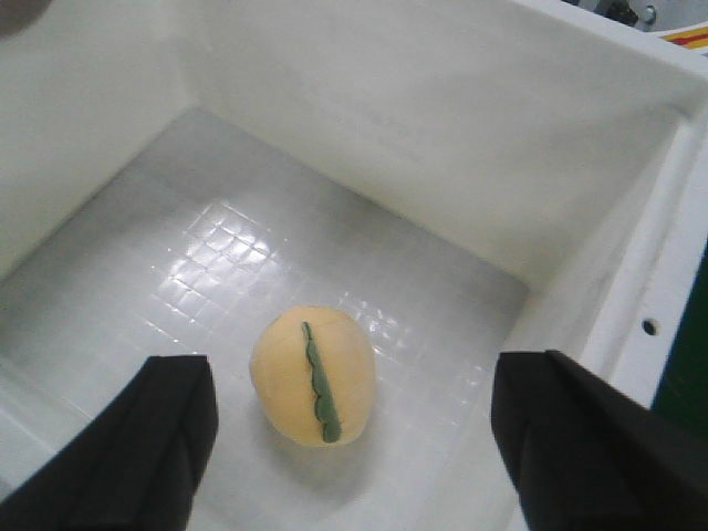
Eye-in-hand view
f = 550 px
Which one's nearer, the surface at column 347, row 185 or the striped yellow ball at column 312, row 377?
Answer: That's the striped yellow ball at column 312, row 377.
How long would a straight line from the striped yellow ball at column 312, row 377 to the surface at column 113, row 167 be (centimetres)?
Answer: roughly 25.9 cm
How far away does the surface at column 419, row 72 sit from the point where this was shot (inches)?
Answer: I'd say 12.3 in.
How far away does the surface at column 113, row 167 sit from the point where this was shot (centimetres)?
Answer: Looks like 44.1 cm.
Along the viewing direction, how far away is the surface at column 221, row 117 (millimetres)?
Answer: The surface at column 221, row 117 sits about 475 mm away.
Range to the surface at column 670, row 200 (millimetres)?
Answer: It's roughly 222 mm from the lens.
